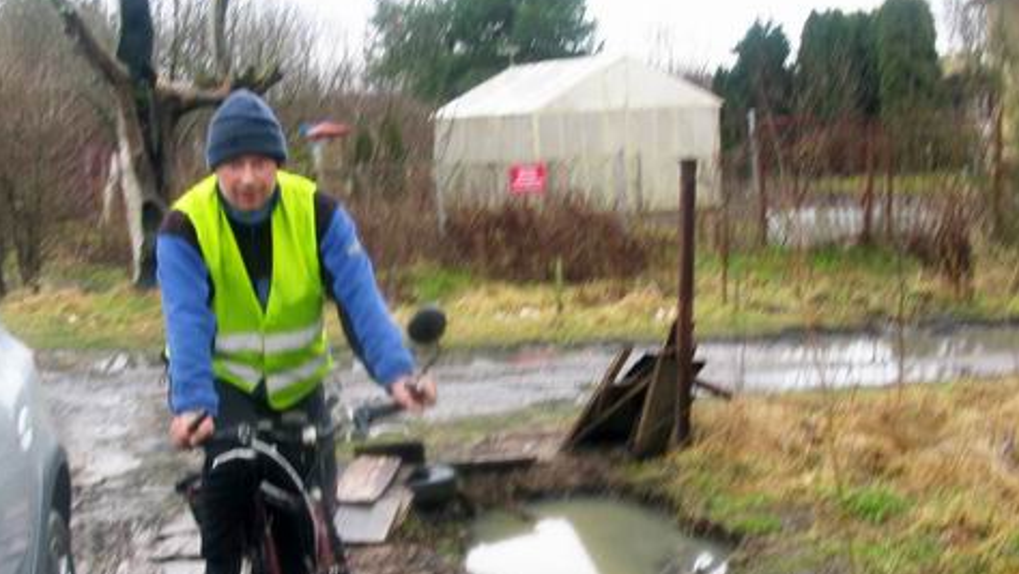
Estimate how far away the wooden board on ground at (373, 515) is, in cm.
702.7
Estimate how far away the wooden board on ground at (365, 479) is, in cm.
746.9
